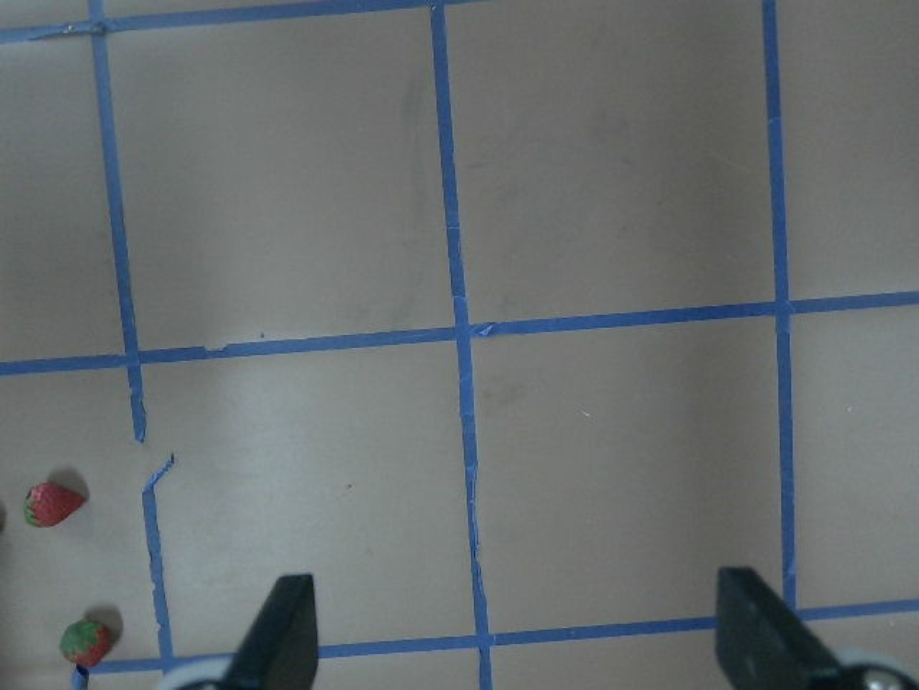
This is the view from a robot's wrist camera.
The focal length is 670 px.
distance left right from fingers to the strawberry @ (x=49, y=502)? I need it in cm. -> For the fingers to line up with the strawberry @ (x=49, y=502), the hand should shift 31.0 cm to the left.
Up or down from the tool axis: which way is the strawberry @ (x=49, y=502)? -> To aim directly at the strawberry @ (x=49, y=502), the end effector must shift, in its own frame, down.
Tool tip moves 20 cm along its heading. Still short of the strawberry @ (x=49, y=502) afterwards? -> Yep
